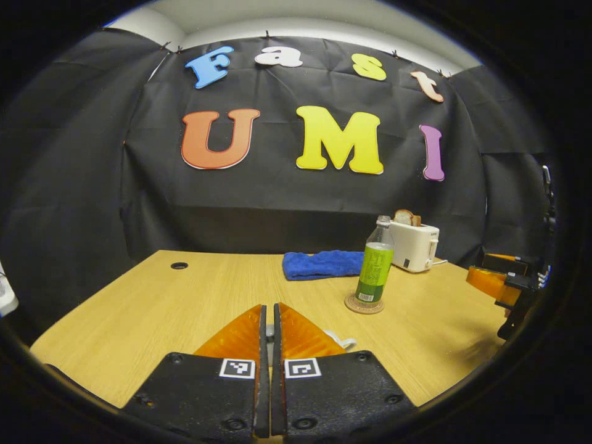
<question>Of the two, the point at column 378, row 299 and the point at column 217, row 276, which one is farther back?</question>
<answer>point at column 217, row 276</answer>
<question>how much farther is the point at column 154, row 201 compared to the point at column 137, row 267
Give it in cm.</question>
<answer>17.8</answer>
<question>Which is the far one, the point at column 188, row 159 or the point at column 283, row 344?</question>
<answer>point at column 188, row 159</answer>
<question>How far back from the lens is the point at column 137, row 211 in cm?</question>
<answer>58.1</answer>
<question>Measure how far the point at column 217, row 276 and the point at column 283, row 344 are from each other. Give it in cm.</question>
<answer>42.3</answer>
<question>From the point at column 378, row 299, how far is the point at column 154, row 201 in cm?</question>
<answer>78.1</answer>
